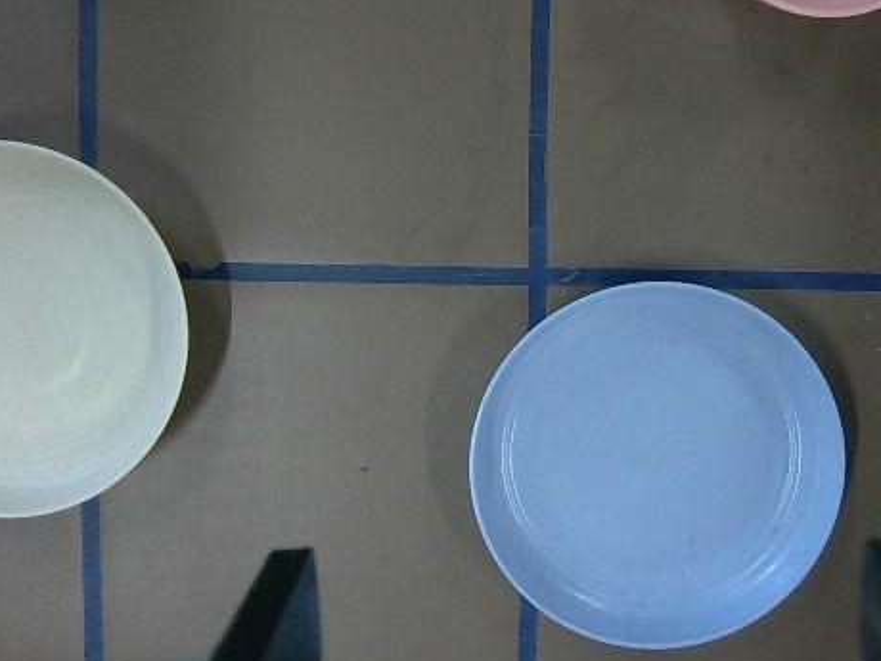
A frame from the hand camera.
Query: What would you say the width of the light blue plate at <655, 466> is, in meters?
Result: Approximately 0.204 m
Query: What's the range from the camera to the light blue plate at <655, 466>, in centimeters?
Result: Approximately 49.8 cm
